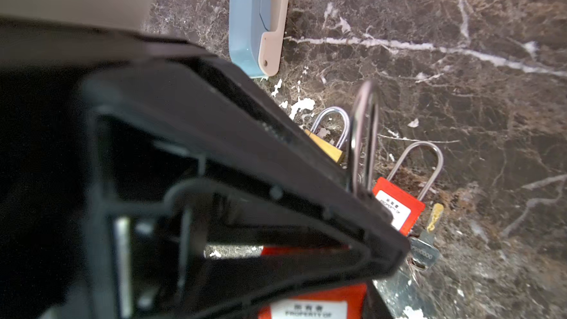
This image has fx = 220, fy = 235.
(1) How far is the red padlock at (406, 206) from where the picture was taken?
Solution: Depth: 16.7 centimeters.
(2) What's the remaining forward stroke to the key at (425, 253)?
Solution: Roughly 6.1 centimeters ahead of the tips.
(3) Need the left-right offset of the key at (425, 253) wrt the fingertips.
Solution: For the key at (425, 253): 9.7 centimeters to the right.
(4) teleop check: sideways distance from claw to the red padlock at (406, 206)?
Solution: Maybe 7.8 centimeters to the right.
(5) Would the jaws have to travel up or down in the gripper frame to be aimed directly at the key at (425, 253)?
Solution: In the gripper's frame, pointing straight at the key at (425, 253) requires the gripper to move down.
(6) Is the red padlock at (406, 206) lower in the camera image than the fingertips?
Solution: No.
